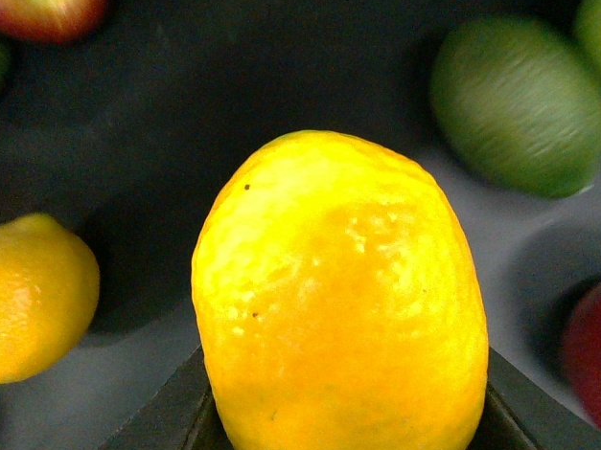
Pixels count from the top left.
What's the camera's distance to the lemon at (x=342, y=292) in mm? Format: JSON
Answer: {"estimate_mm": 59}
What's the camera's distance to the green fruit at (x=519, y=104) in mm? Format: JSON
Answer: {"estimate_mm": 151}
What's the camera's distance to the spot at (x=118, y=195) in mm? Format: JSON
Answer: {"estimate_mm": 235}
